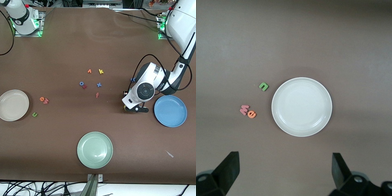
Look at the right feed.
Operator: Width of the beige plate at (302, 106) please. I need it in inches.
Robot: 7.8
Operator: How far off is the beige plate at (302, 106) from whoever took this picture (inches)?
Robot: 21.1
